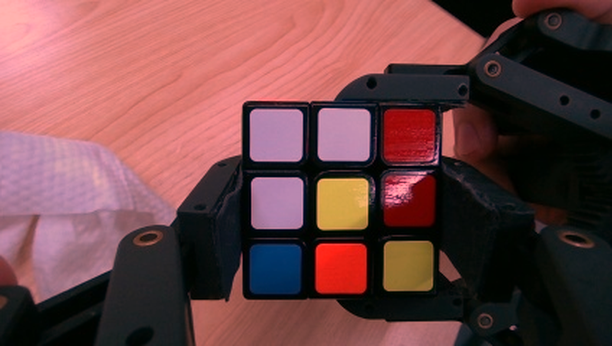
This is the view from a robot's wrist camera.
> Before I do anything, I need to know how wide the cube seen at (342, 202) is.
0.6 inches
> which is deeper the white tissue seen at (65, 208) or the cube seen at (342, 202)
the white tissue
